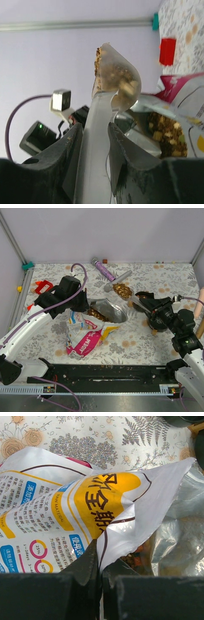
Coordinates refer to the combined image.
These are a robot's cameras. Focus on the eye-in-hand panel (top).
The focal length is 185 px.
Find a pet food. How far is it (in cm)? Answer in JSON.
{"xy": [114, 76], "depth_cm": 17.6}
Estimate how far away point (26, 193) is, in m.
0.043
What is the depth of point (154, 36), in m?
0.933
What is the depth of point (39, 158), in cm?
7.9
